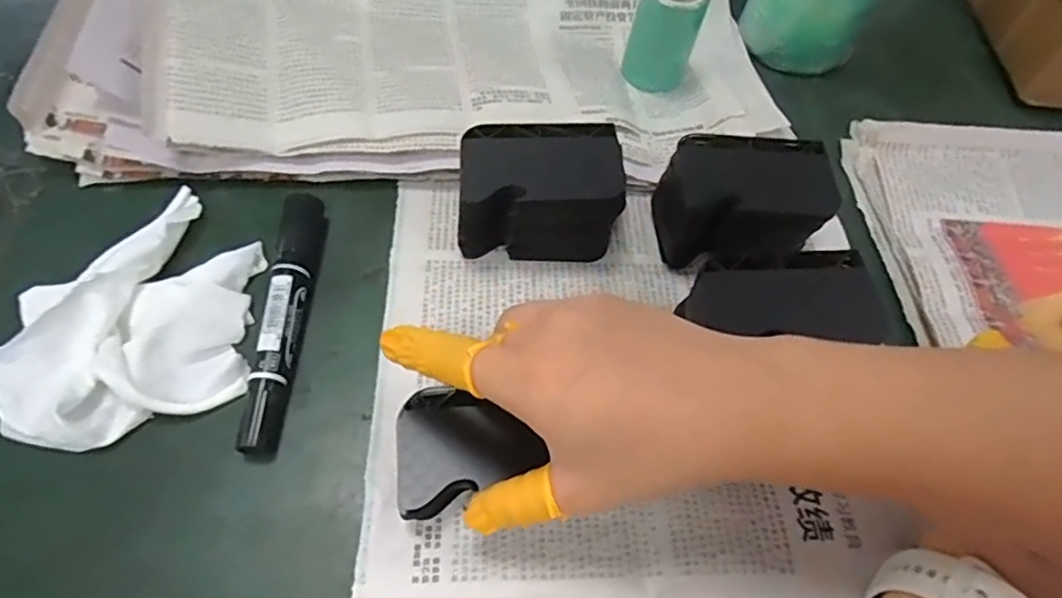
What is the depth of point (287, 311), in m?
0.305
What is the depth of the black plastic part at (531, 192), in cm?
34.3
